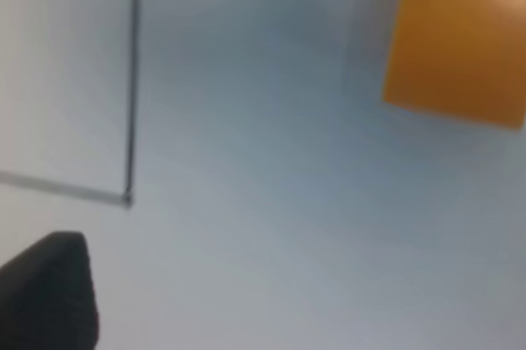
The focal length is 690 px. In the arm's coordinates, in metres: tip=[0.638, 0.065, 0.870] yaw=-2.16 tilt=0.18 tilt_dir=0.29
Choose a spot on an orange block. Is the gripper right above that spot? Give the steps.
Orange block: pixel (471, 33)
Where the gripper would land: (396, 105)
Gap right in the picture ≈ 0.021 m
Gap up in the picture ≈ 0.022 m
Picture right, in the arm's axes = (cos(yaw), sin(yaw)) = (cos(-2.16), sin(-2.16)) = (-0.556, -0.831)
Picture up, in the arm's axes = (-sin(yaw), cos(yaw)) = (0.831, -0.556)
Move = gap right × picture right + gap up × picture up = 0.021 × (-0.556, -0.831) + 0.022 × (0.831, -0.556) = (0.007, -0.030) m
Goal = tip + move = (0.638, 0.065) + (0.007, -0.030) = (0.645, 0.035) m
Length of the move = √(0.007² + (-0.030)²) = 0.031 m
Lined up (within 0.02 m)? 0.031 ≥ 0.02, so no
